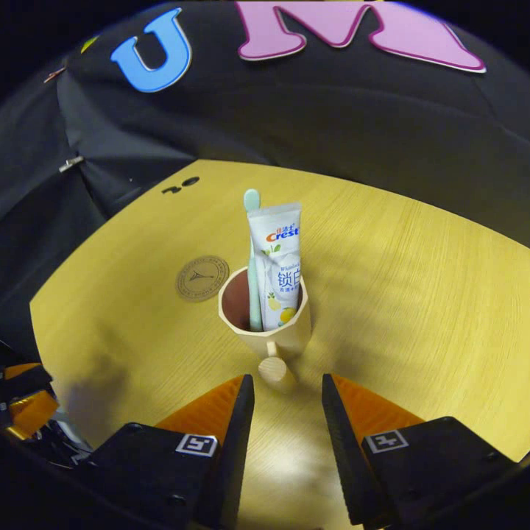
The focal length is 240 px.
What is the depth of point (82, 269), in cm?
43.2
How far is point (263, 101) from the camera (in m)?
0.34
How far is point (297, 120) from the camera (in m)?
0.35
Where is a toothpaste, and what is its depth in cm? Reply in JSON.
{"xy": [272, 221], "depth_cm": 17.3}
